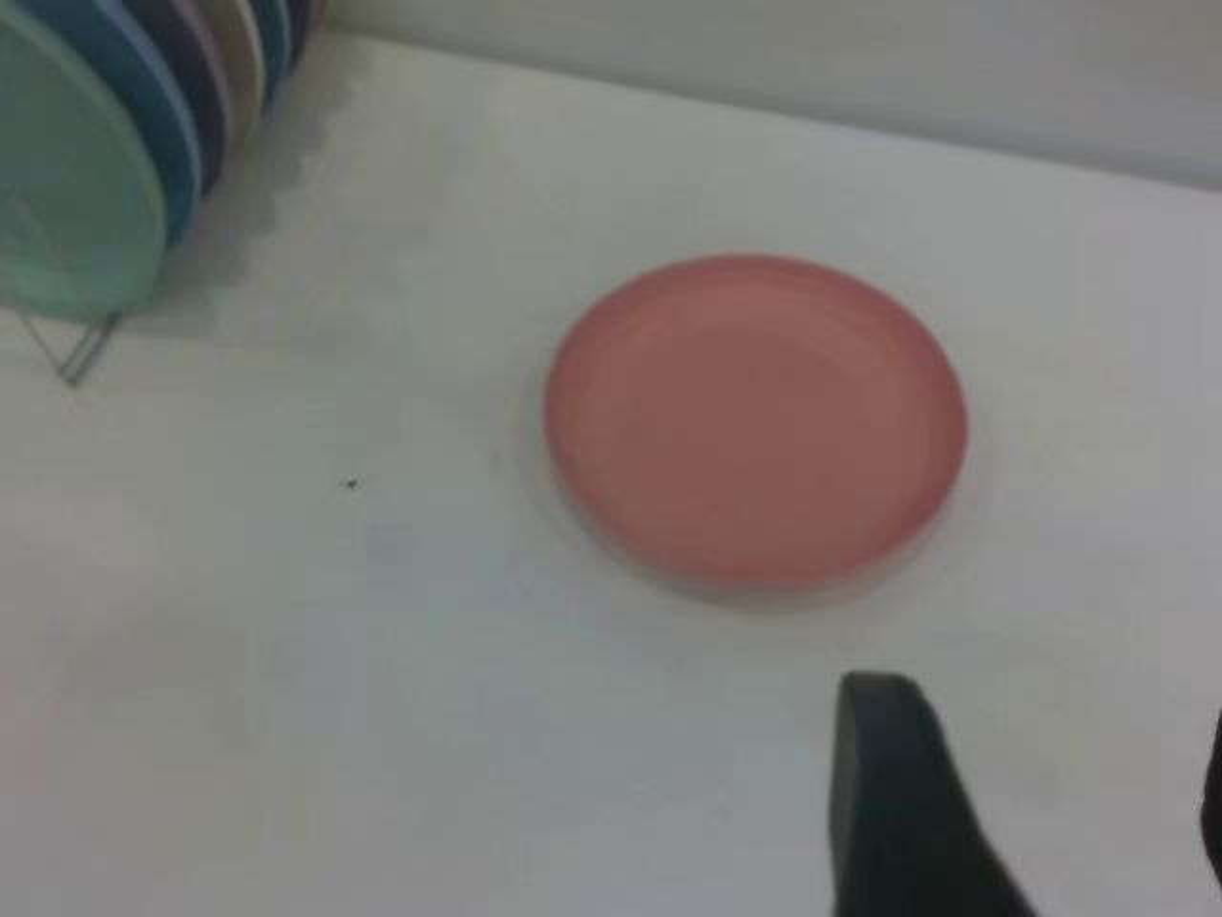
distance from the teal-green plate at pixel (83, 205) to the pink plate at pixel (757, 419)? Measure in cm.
The vector from the teal-green plate at pixel (83, 205) to the pink plate at pixel (757, 419) has a length of 35 centimeters.

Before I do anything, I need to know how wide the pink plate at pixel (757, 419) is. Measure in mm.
The pink plate at pixel (757, 419) has a width of 201 millimeters.

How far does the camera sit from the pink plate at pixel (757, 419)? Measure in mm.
The pink plate at pixel (757, 419) appears at a camera distance of 571 millimeters.

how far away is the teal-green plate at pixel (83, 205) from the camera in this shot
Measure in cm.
The teal-green plate at pixel (83, 205) sits 57 centimeters from the camera.

